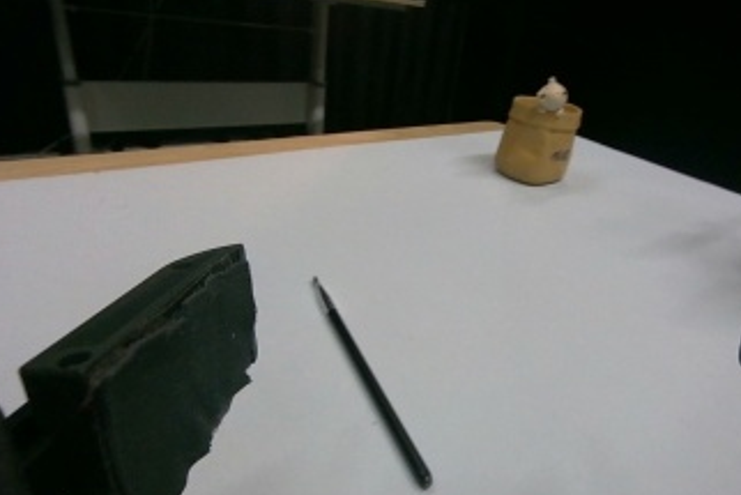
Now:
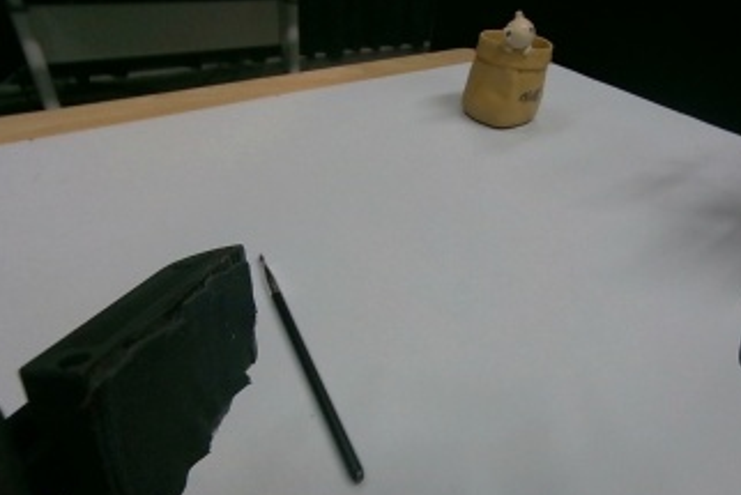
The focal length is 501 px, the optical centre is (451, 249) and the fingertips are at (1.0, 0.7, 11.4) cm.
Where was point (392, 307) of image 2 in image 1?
[445, 329]
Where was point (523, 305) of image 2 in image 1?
[568, 335]
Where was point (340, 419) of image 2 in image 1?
[405, 427]
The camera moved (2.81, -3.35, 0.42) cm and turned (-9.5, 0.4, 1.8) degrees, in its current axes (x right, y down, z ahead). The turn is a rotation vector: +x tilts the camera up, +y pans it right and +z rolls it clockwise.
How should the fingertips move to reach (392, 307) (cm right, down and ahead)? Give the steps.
In image 1: (445, 329)
Lens distortion: small
With the camera's turn undone = (445, 329) rotated by (9.5, -0.4, -1.8) degrees = (443, 245)
Parallax in y = 245 − 307 = -62 px
Pixels from centre = 245 − 249 = -4 px
Depth = (focal length × move down − pixels from centre × move ahead) ÷ parallax = (501 × (-3.35) − (-4) × 0.42) ÷ (-62) = (-1678.35 − (-1.68)) ÷ (-62) = -1676.67 ÷ (-62) = 27.0 cm
Right of the camera = (x − centre x) × depth ÷ focal length = (392 − 451) × 27.0 ÷ 501 = -3.2 cm
Down from the camera = (y − centre y) × depth ÷ focal length = (307 − 249) × 27.0 ÷ 501 = 3.1 cm
From the fingertips = (right, down, depth) − fingertips = (-3.2, 3.1, 27.0) − (1.0, 0.7, 11.4) = (-4.2, 2.4, 15.6) cm
Would closing now pinch that exact spot? no
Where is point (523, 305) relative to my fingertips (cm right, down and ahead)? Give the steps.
In image 1: (568, 335)
Lens distortion: small
With the camera's turn undone = (568, 335) rotated by (9.5, -0.4, -1.8) degrees = (564, 247)
Parallax in y = 247 − 305 = -58 px
Pixels from centre = 247 − 249 = -2 px
Depth = (focal length × move down − pixels from centre × move ahead) ÷ parallax = (501 × (-3.35) − (-2) × 0.42) ÷ (-58) = (-1678.35 − (-0.84)) ÷ (-58) = -1677.51 ÷ (-58) = 28.9 cm
Right of the camera = (x − centre x) × depth ÷ focal length = (523 − 451) × 28.9 ÷ 501 = 4.2 cm
Down from the camera = (y − centre y) × depth ÷ focal length = (305 − 249) × 28.9 ÷ 501 = 3.2 cm
From the fingertips = (right, down, depth) − fingertips = (4.2, 3.2, 28.9) − (1.0, 0.7, 11.4) = (3.2, 2.5, 17.5) cm
Would closing now pinch that exact spot? no
